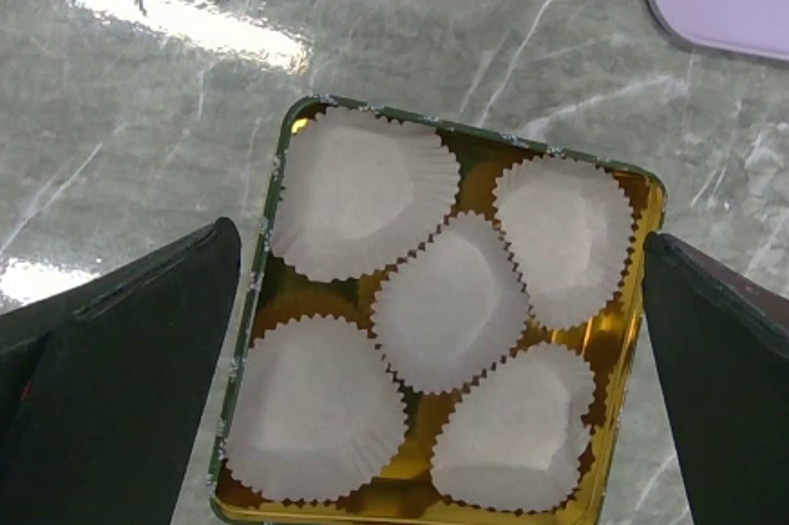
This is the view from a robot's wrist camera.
I need to know whether the gold tin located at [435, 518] is less than 0.5 m from the hand's fingertips.
yes

